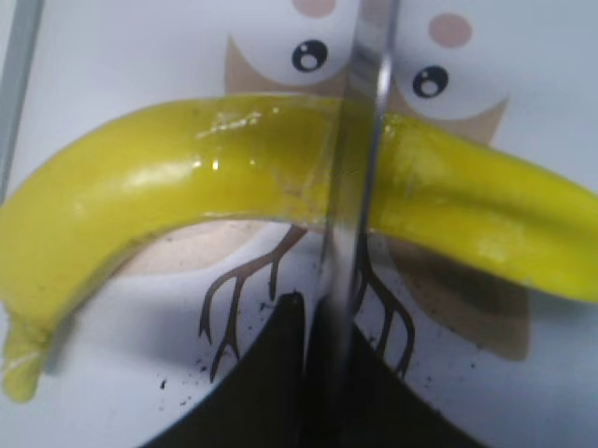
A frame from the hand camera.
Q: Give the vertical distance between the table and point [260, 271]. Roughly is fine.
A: Roughly 0 cm
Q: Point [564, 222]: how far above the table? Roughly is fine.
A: Roughly 3 cm
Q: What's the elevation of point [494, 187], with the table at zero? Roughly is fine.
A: Roughly 3 cm
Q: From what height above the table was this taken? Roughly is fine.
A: Roughly 14 cm
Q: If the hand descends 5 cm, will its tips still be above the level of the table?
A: No
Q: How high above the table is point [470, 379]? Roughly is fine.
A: Roughly 0 cm
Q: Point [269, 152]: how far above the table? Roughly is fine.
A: Roughly 3 cm
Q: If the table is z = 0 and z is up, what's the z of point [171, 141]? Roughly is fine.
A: Roughly 3 cm
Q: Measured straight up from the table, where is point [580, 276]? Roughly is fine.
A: Roughly 3 cm
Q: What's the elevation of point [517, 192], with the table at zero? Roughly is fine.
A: Roughly 3 cm
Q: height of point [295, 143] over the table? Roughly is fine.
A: Roughly 3 cm
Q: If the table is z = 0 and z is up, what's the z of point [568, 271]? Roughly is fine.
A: Roughly 3 cm
